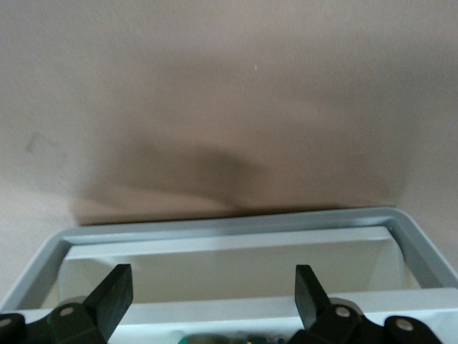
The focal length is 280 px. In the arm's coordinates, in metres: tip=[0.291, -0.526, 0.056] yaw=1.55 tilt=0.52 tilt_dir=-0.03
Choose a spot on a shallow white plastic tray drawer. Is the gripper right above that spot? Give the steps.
Shallow white plastic tray drawer: pixel (229, 269)
Going straight down, the gripper lands at: (213, 280)
Gap right in the picture: about 0.008 m
Gap up in the picture: about -0.043 m (measured in the arm's xy plane; from this camera angle, the point appears above the landing spot)
Picture right, in the arm's axes = (cos(yaw), sin(yaw)) = (cos(1.55), sin(1.55)) = (0.021, 1.000)
Picture up, in the arm's axes = (-sin(yaw), cos(yaw)) = (-1.000, 0.021)
Move = gap right * picture right + gap up * picture up = 0.008 * (0.021, 1.000) + (-0.043) * (-1.000, 0.021) = (0.043, 0.007) m
Goal = tip + move = (0.291, -0.526) + (0.043, 0.007) = (0.334, -0.519) m
Length of the move = sqrt(0.043^2 + 0.007^2) = 0.044 m
Lined up (within 0.02 m)? 0.044 >= 0.02, so no
